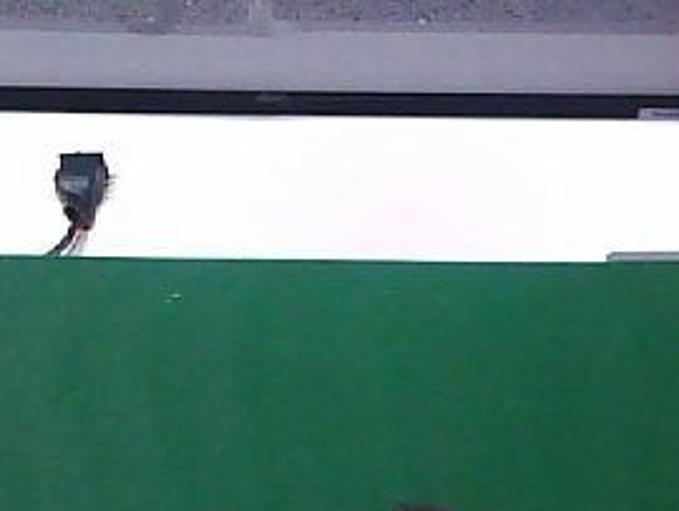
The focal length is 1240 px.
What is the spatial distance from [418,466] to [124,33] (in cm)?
31.3

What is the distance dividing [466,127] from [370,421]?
249mm

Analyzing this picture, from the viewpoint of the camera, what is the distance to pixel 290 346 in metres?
0.398

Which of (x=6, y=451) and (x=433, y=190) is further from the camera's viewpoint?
(x=433, y=190)

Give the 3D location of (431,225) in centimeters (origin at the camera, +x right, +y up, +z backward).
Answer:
(4.0, 1.3, -54.3)

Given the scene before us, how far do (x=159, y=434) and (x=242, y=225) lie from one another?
18.8 centimetres

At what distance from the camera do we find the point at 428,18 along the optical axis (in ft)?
1.815

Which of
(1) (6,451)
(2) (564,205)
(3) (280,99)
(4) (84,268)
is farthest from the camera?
(3) (280,99)

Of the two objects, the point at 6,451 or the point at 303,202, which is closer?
the point at 6,451

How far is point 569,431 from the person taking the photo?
1.197ft

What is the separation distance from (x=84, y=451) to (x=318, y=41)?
27.1cm

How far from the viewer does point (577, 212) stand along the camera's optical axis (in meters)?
0.541

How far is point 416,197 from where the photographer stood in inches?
21.94

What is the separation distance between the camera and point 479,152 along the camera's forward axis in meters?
0.578

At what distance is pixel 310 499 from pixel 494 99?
29.6 centimetres

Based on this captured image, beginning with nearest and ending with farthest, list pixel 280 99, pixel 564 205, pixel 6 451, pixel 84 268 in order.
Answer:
1. pixel 6 451
2. pixel 84 268
3. pixel 564 205
4. pixel 280 99

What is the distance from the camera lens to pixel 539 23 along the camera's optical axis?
0.549m

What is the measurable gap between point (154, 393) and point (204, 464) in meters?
0.033

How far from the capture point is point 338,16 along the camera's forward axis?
557 millimetres

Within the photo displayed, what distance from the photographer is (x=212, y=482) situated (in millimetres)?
362

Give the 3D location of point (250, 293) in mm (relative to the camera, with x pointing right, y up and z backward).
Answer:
(-30, -13, -416)

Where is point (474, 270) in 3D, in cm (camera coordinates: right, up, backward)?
(4.5, -0.5, -41.6)
